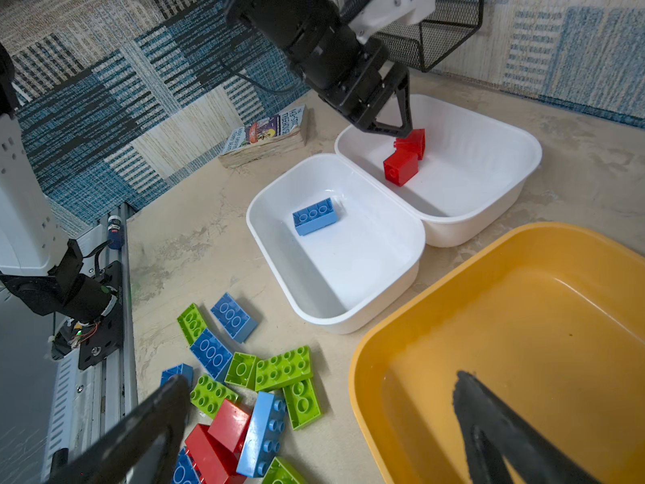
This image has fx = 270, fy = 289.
1. Horizontally speaking, does the yellow tub at (574, 326) need to move left or right to be in the middle of the image?
left
2. If the yellow tub at (574, 326) stays put, which way does the white tub at (343, 269) go to reach it, right or left?
right
3. In this wrist-camera image, is the yellow tub at (574, 326) farther from the camera than the white tub at (343, 269) or closer to it?
closer
4. In the picture, would the green brick at (286, 368) be moved right or left to get to the yellow tub at (574, 326)?
right
5. Using the blue brick at (267, 420) as the origin, is the yellow tub at (574, 326) up or down along the image's vertical axis?
up
6. In the picture, would the blue brick at (267, 420) be moved right or left to get to the yellow tub at (574, 326)?
right
